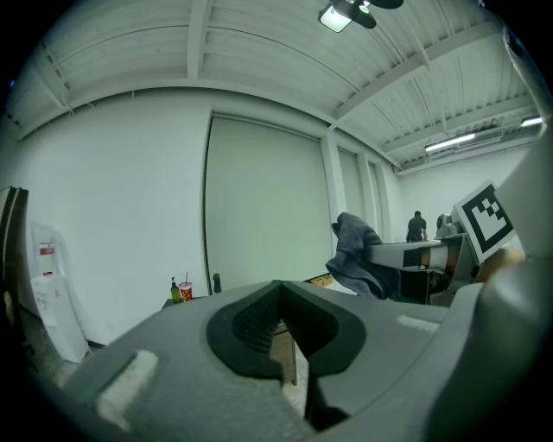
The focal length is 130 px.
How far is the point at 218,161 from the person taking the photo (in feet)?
3.83

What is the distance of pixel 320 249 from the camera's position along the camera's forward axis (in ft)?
5.44

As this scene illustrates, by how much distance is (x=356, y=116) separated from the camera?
4.981ft

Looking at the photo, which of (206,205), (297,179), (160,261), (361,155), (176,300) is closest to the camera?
(176,300)

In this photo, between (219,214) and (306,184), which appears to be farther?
(306,184)

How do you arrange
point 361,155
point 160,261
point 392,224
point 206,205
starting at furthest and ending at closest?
point 392,224 → point 361,155 → point 206,205 → point 160,261

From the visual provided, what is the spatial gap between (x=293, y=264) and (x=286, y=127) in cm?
175.0

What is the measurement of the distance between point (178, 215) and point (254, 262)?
0.82 m

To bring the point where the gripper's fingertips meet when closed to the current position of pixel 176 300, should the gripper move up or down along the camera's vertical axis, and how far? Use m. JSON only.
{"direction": "down", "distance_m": 0.495}

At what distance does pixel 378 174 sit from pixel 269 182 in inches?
107.02

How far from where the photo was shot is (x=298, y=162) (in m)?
1.58

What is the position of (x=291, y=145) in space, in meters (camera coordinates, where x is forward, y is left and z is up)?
(1.548, -0.177, 0.947)

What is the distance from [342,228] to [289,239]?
1306mm

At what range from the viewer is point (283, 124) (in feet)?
4.79

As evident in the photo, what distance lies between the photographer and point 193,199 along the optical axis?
2.950 ft

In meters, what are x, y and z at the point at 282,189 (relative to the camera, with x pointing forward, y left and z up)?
(1.456, -0.048, 0.330)

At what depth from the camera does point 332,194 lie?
169.0 centimetres

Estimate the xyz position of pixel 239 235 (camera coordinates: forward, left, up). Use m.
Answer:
(1.236, 0.373, -0.166)

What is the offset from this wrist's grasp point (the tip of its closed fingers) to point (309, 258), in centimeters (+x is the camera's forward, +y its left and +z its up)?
(147.2, -39.6, -45.8)

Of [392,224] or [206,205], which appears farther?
[392,224]

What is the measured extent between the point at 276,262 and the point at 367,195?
2.06m

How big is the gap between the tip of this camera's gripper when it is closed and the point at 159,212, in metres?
1.12

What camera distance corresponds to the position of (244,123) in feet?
4.23

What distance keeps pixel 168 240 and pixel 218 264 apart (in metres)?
0.50

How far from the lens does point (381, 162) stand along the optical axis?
239.7 cm

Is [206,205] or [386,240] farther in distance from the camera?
[386,240]

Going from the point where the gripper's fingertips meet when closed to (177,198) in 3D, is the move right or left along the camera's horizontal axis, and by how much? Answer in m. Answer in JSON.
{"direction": "left", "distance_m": 0.775}
